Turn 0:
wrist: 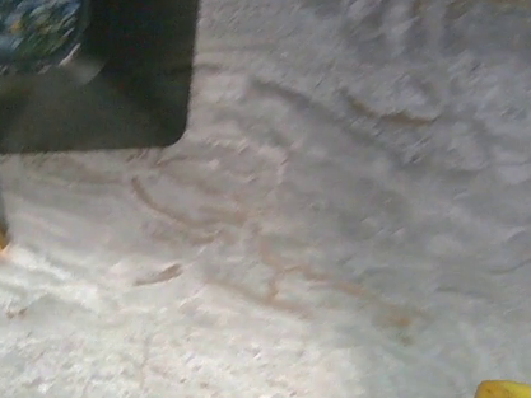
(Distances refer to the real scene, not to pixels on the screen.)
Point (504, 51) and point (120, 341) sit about 20 centimetres from each other.
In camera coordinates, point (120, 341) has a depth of 22 centimetres.
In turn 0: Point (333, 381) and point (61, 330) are 13 centimetres apart.
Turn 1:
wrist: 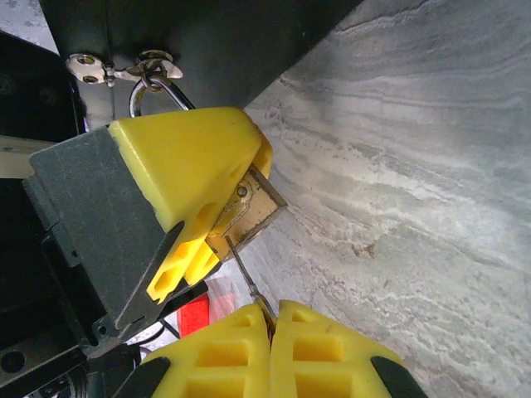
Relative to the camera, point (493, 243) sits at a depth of 7 centimetres.
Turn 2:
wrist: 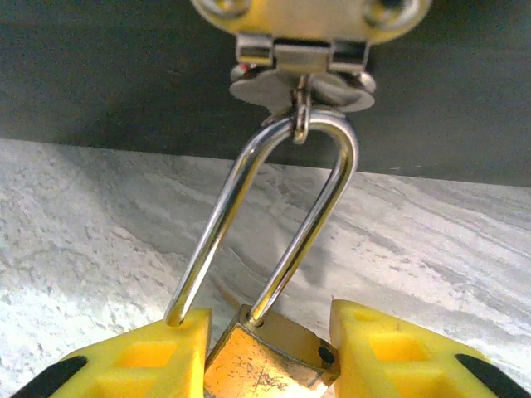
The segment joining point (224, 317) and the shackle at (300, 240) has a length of 5 centimetres.
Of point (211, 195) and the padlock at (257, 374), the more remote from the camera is point (211, 195).
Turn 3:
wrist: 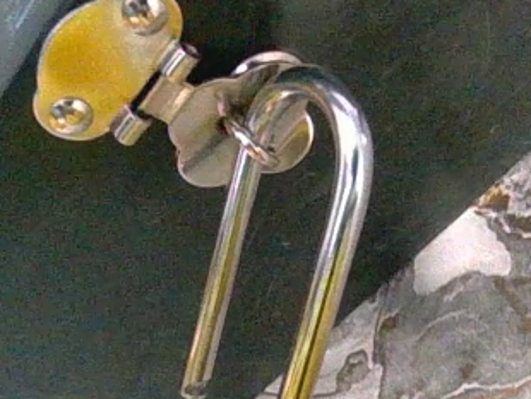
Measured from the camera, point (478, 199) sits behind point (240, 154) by 4 centimetres.
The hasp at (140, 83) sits 8 centimetres from the camera.
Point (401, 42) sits 10 centimetres from the camera.
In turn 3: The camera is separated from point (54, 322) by 11 centimetres.
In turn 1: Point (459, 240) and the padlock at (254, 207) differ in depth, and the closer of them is point (459, 240).
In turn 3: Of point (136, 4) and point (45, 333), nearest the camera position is point (136, 4).
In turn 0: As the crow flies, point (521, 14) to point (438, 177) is 7 centimetres.
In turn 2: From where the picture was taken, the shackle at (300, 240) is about 7 centimetres away.
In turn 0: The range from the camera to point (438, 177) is 20 centimetres.
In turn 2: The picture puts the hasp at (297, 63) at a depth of 4 centimetres.
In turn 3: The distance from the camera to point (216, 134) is 9 centimetres.
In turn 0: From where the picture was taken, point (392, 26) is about 22 centimetres away.
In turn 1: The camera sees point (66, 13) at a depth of 9 centimetres.
